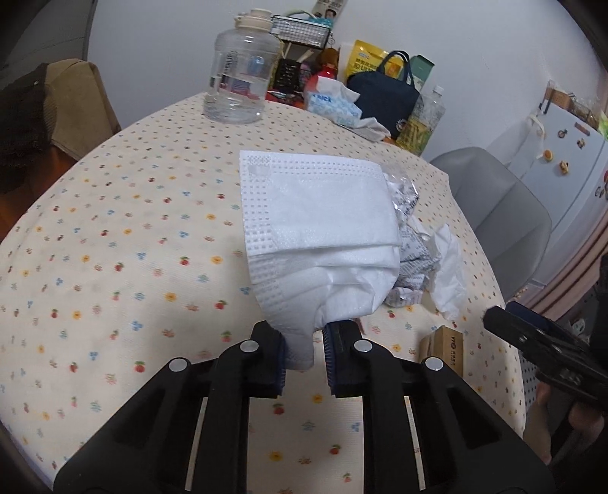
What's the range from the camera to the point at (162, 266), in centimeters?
About 15.4 centimeters
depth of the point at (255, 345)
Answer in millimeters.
About 75 millimeters
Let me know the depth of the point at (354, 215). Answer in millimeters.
About 96 millimeters
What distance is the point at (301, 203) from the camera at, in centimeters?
About 9.0 centimeters
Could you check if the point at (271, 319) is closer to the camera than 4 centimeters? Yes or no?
No
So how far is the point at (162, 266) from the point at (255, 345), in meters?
About 0.122 meters
